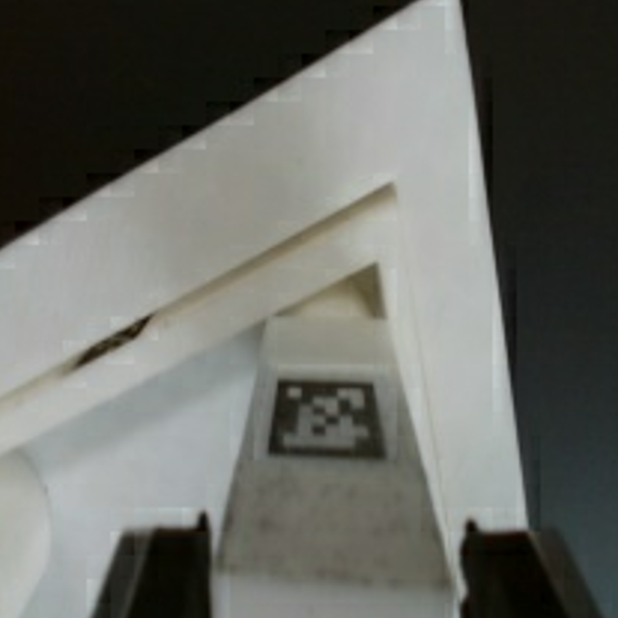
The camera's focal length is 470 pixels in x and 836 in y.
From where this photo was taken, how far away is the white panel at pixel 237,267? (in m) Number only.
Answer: 0.115
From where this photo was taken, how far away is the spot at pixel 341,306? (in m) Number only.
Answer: 0.126
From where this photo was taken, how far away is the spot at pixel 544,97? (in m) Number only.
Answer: 0.133
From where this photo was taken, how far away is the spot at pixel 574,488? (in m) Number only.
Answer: 0.151
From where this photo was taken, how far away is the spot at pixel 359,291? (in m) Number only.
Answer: 0.125
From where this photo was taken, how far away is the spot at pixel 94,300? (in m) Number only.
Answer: 0.118
